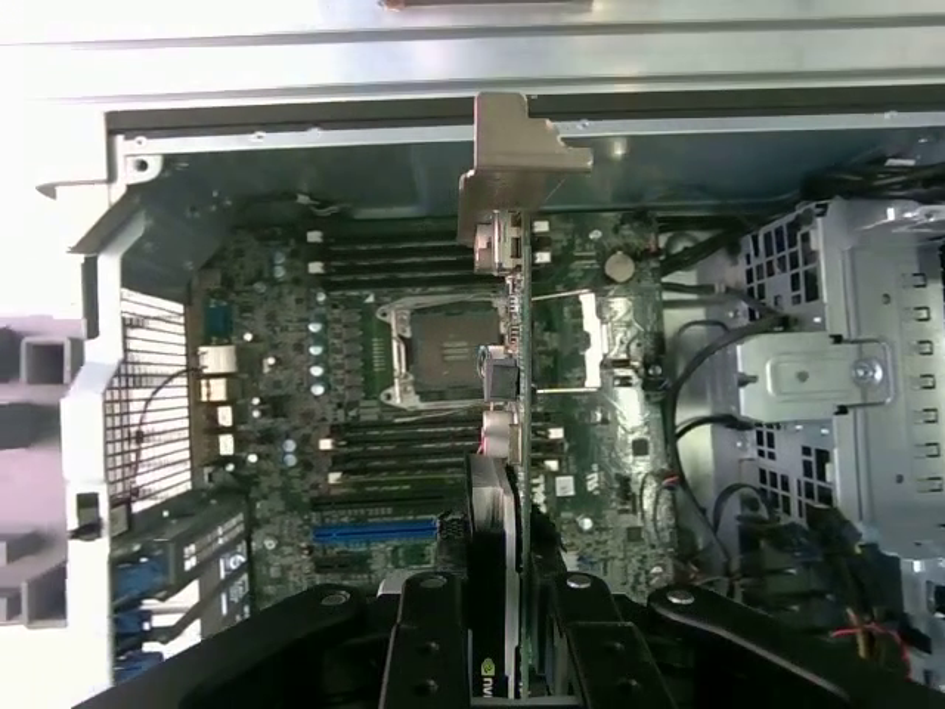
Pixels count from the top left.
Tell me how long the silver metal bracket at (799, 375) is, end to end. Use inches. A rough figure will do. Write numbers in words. Three inches
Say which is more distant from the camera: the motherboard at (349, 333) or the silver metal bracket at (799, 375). The motherboard
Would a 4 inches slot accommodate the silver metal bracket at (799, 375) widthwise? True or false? True
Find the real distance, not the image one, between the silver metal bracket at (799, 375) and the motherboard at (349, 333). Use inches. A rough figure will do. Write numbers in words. Eleven inches
